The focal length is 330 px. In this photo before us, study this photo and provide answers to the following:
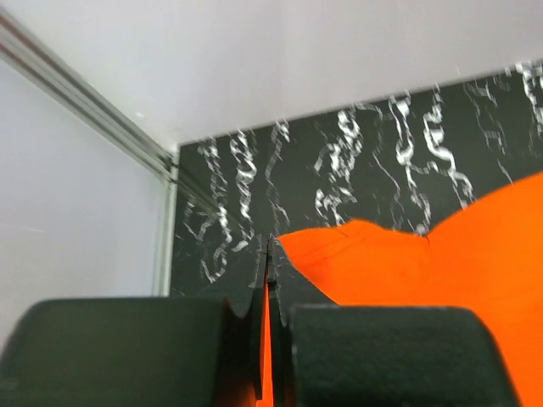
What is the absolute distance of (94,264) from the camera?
1.315 feet

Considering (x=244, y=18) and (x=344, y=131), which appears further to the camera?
(x=344, y=131)

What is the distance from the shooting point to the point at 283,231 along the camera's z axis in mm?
432

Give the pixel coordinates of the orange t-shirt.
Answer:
[424, 281]

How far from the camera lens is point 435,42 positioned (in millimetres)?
383

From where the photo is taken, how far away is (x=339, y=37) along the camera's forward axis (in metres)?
0.37

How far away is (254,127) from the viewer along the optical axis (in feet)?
1.68

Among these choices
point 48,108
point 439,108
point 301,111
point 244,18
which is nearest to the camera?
point 244,18

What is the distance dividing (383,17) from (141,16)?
0.25 metres

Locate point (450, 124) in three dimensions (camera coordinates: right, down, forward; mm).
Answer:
(228, -106, 420)

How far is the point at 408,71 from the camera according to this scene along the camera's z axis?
0.42m

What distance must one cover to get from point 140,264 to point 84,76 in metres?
0.26

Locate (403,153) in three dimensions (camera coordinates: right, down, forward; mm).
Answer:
(168, -69, 424)

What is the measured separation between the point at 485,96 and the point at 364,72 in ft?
0.52

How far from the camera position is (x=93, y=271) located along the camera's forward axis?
0.40 m

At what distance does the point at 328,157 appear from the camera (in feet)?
1.49

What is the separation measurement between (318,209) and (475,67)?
27.3cm

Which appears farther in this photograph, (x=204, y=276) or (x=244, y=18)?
(x=204, y=276)
